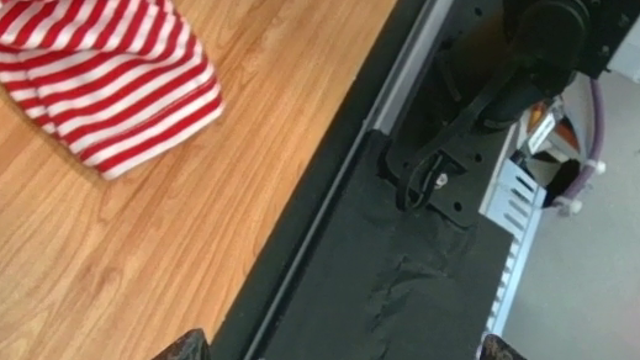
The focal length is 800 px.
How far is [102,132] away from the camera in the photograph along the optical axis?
0.378 metres

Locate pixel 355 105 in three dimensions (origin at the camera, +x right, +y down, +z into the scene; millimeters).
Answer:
(22, -43, 478)

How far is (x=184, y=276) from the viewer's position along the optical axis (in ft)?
1.272

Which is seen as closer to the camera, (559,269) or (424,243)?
(424,243)

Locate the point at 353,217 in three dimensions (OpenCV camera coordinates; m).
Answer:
(0.019, 0.022, 0.447)

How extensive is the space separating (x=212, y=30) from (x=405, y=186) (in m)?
0.136

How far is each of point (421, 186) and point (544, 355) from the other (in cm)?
13.4

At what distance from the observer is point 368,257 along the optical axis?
0.443m

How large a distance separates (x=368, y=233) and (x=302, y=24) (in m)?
0.129

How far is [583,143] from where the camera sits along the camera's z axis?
1.854ft

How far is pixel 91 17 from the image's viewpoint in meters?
0.378

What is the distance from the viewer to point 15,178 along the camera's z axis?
36.3cm

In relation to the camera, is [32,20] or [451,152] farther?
[451,152]

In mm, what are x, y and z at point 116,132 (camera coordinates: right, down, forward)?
(-95, -21, 381)

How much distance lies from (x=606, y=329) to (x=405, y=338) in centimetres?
16.8

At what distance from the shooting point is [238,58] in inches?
17.58

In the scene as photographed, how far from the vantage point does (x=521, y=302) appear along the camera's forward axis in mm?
489

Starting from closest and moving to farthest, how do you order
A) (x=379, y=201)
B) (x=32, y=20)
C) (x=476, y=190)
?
(x=32, y=20)
(x=379, y=201)
(x=476, y=190)

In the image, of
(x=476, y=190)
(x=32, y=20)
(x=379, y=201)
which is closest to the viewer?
(x=32, y=20)

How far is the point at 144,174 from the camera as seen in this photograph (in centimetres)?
39.6

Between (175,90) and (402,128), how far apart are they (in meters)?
0.144

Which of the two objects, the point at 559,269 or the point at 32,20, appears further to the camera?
the point at 559,269

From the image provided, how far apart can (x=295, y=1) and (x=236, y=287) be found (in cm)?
17.9
